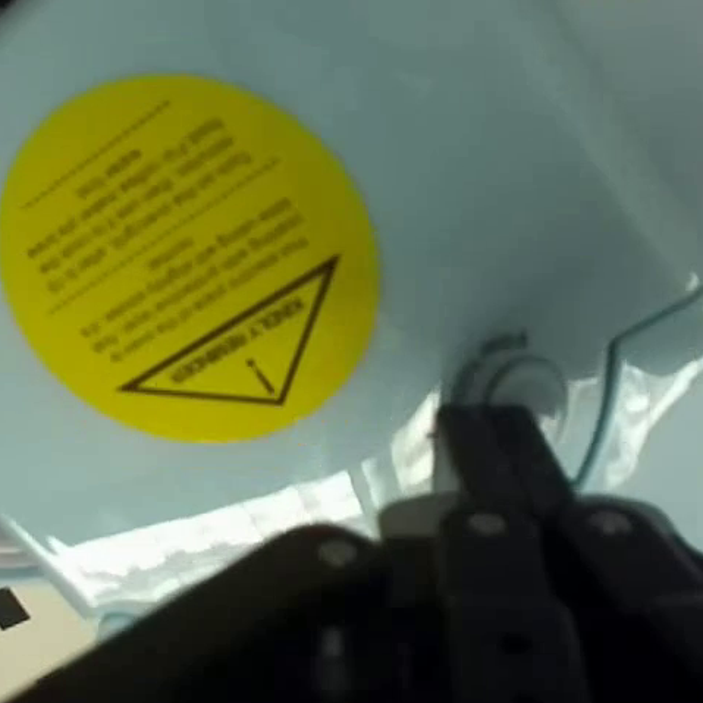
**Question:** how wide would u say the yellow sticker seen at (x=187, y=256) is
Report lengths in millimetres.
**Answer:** Probably around 64 millimetres.

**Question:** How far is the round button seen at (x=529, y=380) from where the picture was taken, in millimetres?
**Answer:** It's about 172 millimetres away.

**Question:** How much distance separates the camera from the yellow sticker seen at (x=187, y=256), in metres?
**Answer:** It's about 0.175 metres away.

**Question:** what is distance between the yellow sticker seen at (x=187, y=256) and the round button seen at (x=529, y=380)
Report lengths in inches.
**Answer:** 2.3 inches

